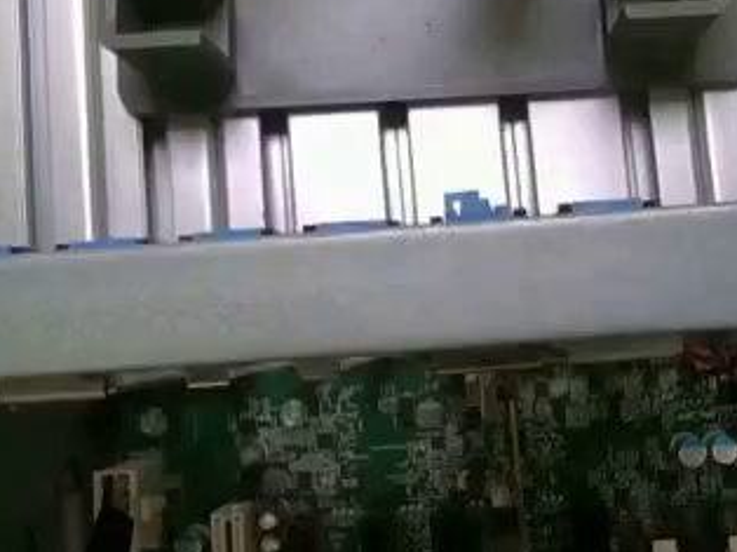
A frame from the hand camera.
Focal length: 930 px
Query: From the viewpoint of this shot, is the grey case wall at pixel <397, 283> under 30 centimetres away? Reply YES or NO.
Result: YES
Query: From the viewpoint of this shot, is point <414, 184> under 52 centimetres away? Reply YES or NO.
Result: YES
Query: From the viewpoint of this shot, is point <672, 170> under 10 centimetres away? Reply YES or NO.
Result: NO
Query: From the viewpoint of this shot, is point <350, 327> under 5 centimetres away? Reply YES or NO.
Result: NO
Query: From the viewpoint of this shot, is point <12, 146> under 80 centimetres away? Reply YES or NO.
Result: YES
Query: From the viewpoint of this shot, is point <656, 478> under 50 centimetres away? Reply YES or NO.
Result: YES
